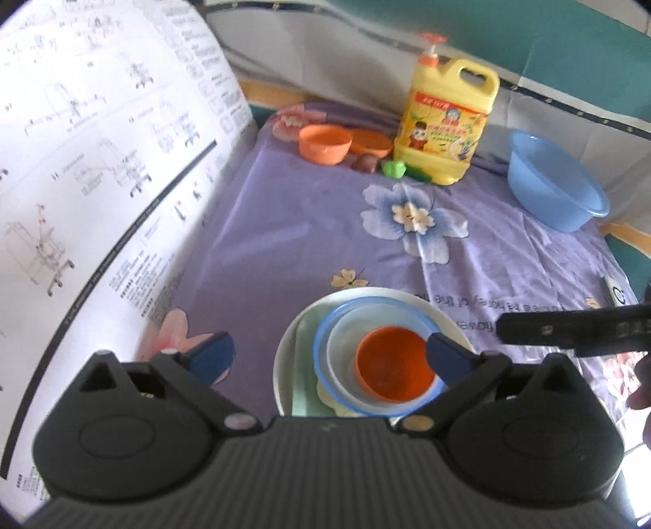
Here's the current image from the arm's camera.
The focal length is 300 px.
What's the distance to the orange bowl at x=391, y=362 from the camera position in inches? A rough figure will do. -> 9 inches.
Depth of the blue-rimmed bowl at x=338, y=322 from the viewer in inches? A rough figure will do. -> 9 inches.
Compare the depth of the yellow detergent jug at x=446, y=118 and the orange dish at x=372, y=143. Which is farther? -> The orange dish.
